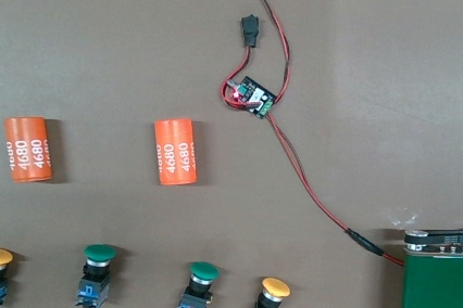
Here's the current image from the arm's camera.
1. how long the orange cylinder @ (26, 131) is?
Roughly 7.9 centimetres.
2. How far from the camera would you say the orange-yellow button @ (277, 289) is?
Roughly 55.1 centimetres.
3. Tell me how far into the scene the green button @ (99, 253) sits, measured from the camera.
Roughly 54.3 centimetres.
